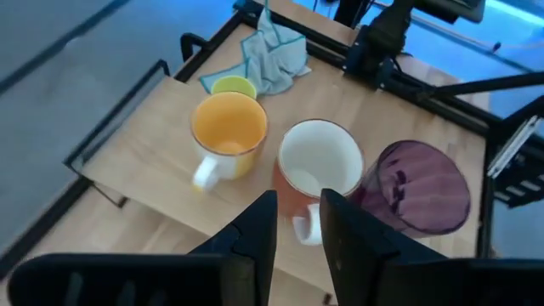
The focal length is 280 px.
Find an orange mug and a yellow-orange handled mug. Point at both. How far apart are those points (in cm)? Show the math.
Orange mug: at (320, 161), depth ≈ 30.2 cm
Yellow-orange handled mug: at (229, 121), depth ≈ 34.7 cm
Offset across the image ≈ 11.7 cm
Depth offset = 34.7 - 30.2 = 4.5 cm
Total distance = sqrt(offset across the image^2 + depth offset^2) = sqrt(11.7^2 + 4.5^2) = 12.5 cm
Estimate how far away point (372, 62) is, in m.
0.68
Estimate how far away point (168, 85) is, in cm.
44.0
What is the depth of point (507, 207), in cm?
82.2
